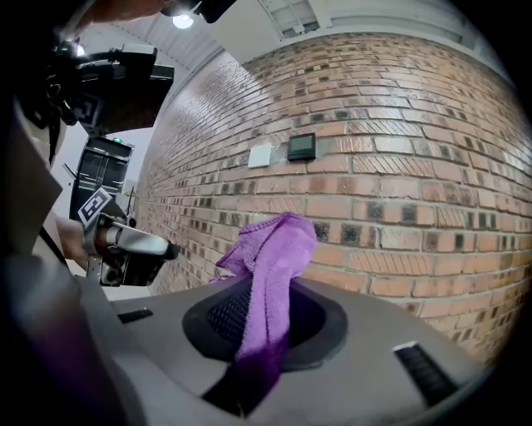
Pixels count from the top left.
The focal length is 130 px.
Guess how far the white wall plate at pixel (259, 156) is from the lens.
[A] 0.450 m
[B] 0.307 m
A
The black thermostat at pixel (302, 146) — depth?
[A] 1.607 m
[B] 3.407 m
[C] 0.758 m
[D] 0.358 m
D
